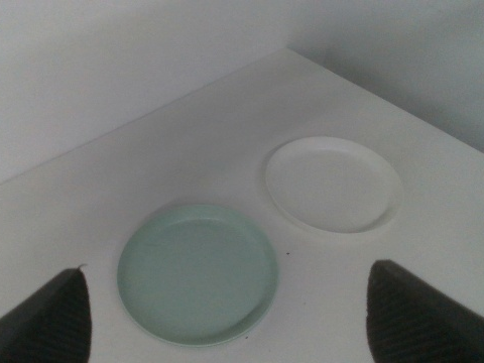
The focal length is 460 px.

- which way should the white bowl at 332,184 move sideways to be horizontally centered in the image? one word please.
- left
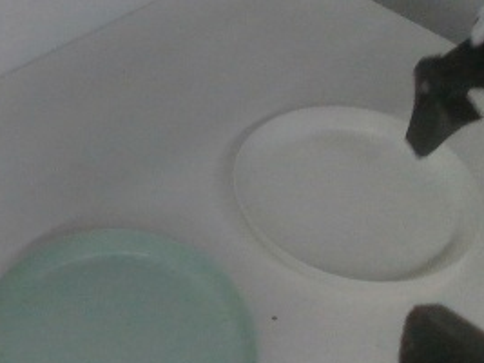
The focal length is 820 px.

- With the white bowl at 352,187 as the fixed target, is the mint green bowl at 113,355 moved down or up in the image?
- up
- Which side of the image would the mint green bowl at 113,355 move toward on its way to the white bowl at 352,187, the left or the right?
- right
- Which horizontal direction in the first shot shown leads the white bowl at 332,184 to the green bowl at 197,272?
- left
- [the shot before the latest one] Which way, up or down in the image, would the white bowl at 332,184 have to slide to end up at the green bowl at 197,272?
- down
